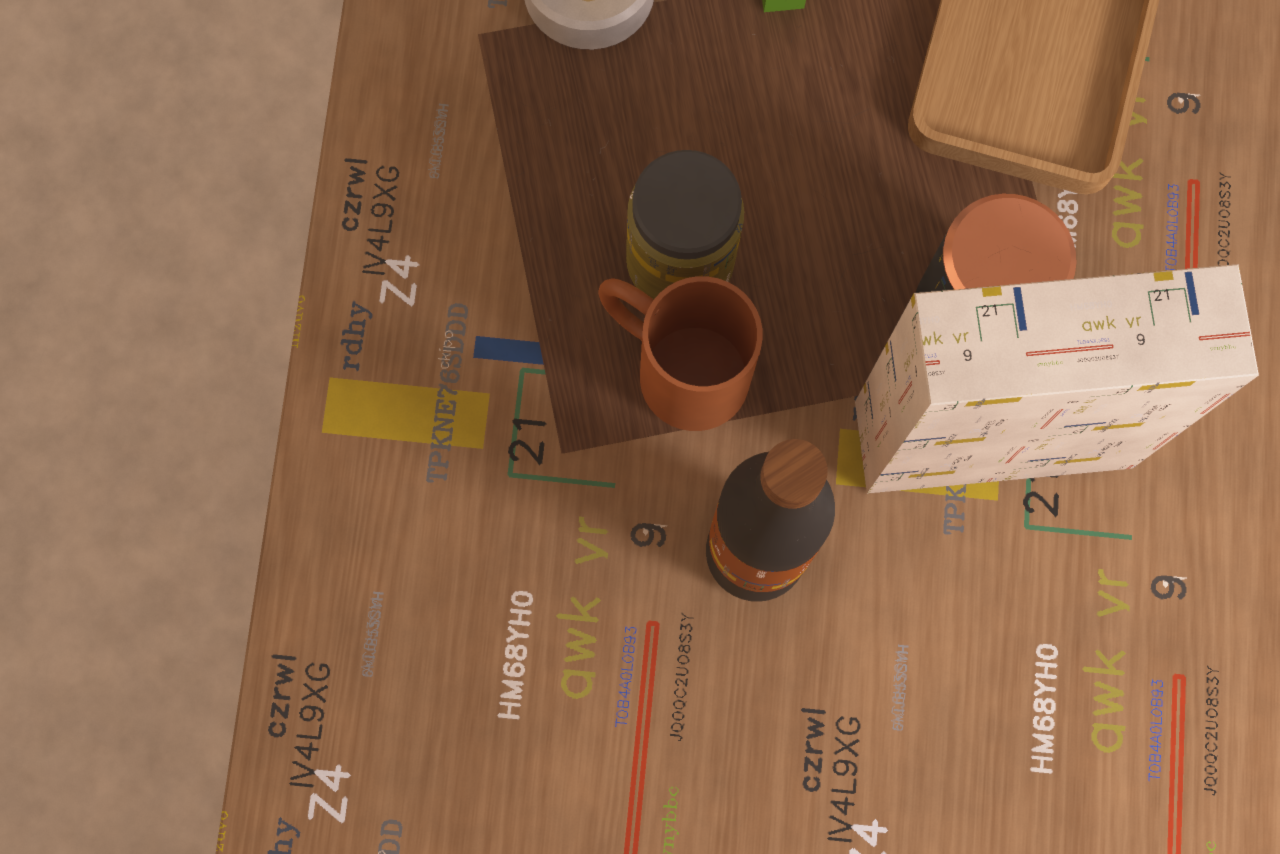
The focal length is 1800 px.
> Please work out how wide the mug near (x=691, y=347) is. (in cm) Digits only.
7.3
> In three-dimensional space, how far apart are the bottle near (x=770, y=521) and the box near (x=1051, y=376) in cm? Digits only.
15.3
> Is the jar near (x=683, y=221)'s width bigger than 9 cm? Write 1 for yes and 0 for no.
0
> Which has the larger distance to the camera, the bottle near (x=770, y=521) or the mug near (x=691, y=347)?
mug
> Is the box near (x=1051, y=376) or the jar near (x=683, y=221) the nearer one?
box
